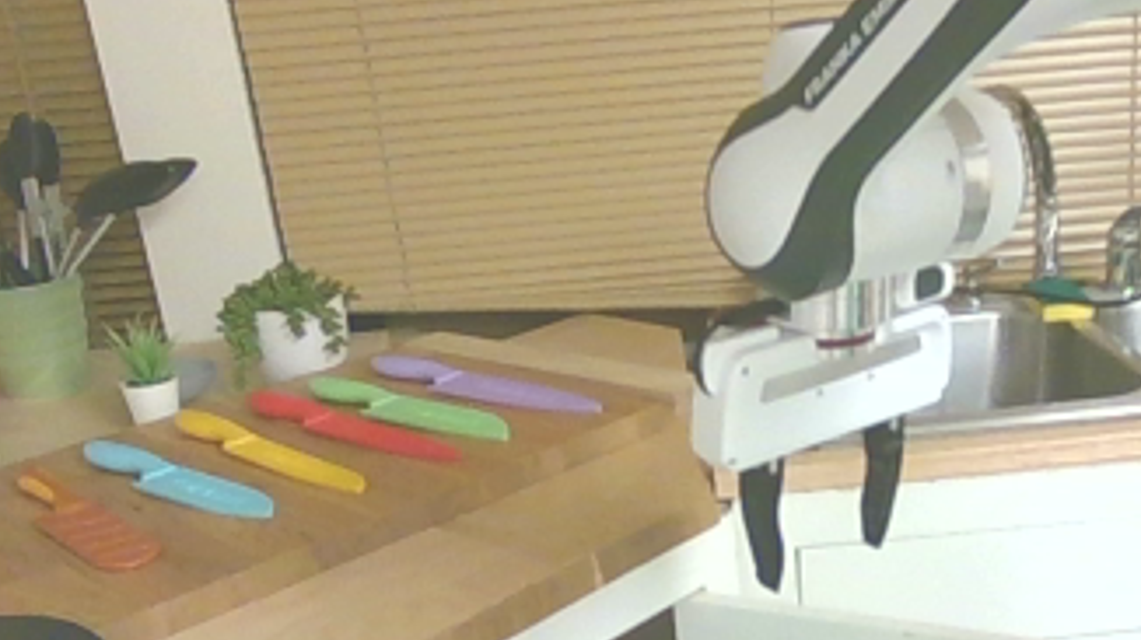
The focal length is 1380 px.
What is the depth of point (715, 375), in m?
0.827
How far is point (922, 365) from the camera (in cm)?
92.3
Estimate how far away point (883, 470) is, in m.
0.943
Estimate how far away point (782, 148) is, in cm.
67.6
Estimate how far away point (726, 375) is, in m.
0.820
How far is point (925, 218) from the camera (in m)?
0.718
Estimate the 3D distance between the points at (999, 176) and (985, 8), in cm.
16.6
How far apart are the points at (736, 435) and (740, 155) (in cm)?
19.4
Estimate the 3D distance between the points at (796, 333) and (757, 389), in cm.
4.3
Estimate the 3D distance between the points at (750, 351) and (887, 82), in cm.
23.4
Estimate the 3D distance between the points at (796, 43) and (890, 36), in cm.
18.0
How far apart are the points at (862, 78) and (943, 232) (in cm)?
12.3
